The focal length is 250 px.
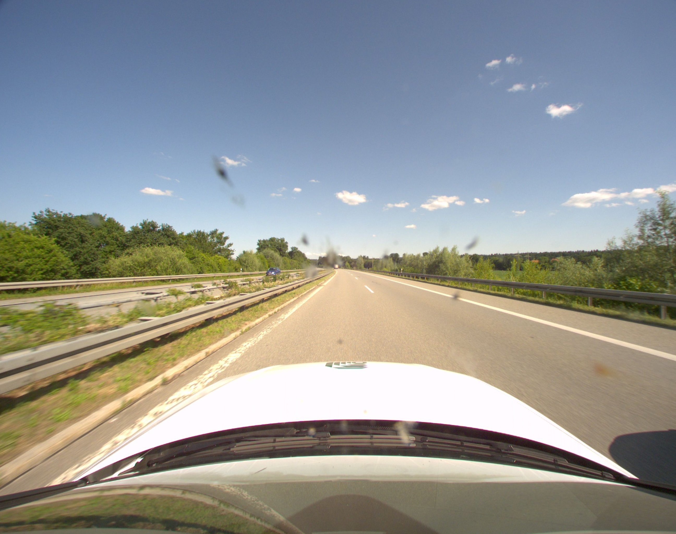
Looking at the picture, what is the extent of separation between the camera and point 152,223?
146 ft

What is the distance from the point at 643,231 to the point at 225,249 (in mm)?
70177

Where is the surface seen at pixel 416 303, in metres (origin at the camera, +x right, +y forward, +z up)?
(3.05, 10.44, -1.56)

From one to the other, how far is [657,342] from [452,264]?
101ft

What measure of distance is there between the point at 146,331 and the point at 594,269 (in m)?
19.0

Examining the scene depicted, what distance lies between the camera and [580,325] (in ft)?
20.2

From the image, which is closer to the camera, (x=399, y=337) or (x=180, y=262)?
(x=399, y=337)

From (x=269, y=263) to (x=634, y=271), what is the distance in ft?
211

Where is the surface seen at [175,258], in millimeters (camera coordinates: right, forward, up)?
(-18921, 28698, 833)

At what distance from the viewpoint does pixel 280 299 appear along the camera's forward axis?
11268mm

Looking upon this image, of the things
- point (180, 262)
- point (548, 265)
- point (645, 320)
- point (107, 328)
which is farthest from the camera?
point (180, 262)

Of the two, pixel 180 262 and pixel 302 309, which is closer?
pixel 302 309

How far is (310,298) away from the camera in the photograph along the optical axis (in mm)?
12941

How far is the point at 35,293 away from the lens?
1313 centimetres

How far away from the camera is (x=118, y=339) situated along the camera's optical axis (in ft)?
11.1

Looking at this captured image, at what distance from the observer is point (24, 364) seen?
2.35 m

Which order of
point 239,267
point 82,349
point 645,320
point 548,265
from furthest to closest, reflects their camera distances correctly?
1. point 239,267
2. point 548,265
3. point 645,320
4. point 82,349

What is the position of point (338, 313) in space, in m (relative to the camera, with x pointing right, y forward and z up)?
(-0.13, 8.49, -1.58)

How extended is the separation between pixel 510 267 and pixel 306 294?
18.6 metres

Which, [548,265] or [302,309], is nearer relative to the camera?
[302,309]

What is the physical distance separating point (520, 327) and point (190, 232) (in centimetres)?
7079

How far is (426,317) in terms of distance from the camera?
24.8 feet

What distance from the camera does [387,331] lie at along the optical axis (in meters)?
6.00
